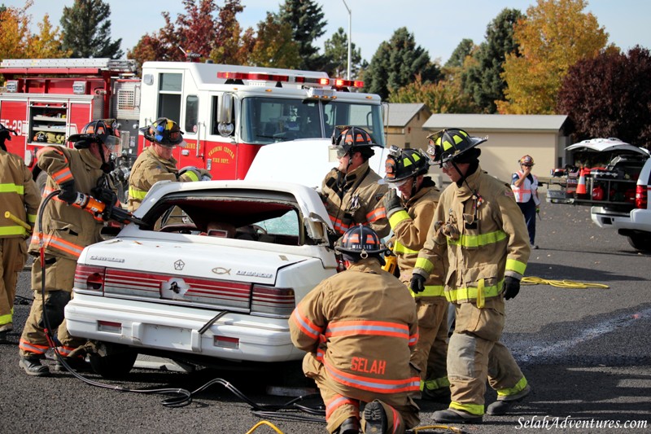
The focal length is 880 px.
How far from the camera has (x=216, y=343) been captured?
555 cm

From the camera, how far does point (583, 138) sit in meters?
47.7

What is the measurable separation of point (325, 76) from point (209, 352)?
990cm

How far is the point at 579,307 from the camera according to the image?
10383mm

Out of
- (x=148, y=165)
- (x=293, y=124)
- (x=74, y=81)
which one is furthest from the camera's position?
(x=74, y=81)

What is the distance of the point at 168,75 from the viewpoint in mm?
13867

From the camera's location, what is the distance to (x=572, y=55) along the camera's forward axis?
4809 cm

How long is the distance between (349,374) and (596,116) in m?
44.1

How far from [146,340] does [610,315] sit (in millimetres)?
6023

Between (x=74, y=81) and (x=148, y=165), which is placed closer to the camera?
(x=148, y=165)

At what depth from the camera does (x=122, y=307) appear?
229 inches

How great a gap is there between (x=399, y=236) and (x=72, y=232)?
2468 millimetres

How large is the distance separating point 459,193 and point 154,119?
8.89 meters

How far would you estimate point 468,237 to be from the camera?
5953mm

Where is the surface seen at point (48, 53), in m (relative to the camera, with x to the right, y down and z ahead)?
(-14.03, -8.28, 44.66)

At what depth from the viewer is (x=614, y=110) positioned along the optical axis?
45.4 meters

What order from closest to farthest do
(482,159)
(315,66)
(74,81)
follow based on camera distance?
(74,81)
(482,159)
(315,66)

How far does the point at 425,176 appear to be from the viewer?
6797 mm

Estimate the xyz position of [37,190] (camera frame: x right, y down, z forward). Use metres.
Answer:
(-2.58, -0.24, 7.88)

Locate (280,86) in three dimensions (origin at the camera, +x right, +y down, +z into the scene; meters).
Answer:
(-0.67, -1.92, 13.01)

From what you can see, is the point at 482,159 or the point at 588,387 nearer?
the point at 588,387

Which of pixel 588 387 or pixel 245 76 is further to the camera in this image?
pixel 245 76

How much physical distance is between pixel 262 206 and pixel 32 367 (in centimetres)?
212
